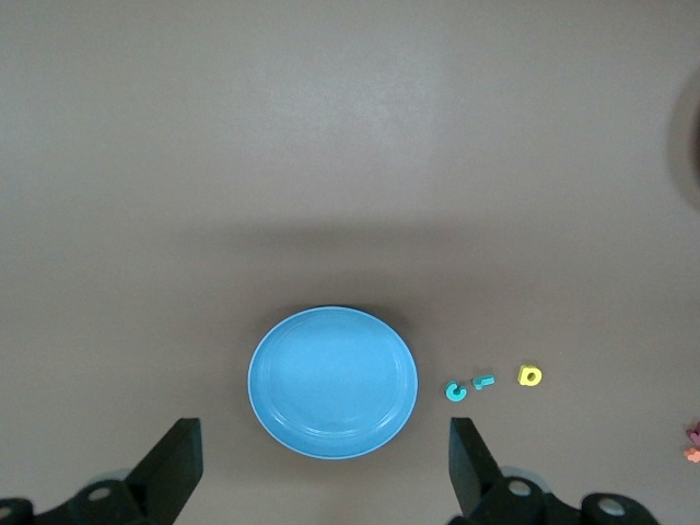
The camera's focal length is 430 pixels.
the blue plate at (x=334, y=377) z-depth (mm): 513
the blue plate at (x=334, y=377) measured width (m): 0.197
